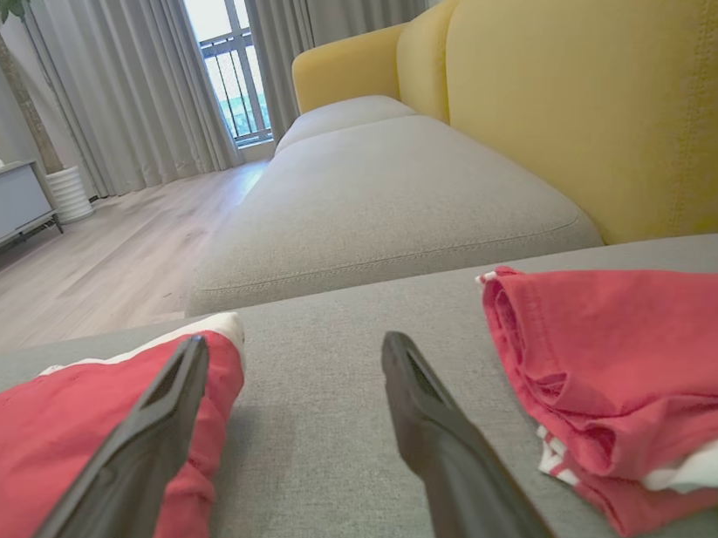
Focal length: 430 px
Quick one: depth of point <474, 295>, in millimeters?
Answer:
354 millimeters
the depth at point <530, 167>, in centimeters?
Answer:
81.9 centimeters
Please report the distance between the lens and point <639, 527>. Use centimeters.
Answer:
16.0 centimeters
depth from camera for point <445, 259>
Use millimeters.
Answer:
548 millimeters
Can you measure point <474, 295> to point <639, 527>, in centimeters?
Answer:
20.7 centimeters
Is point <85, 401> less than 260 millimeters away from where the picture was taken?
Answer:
yes
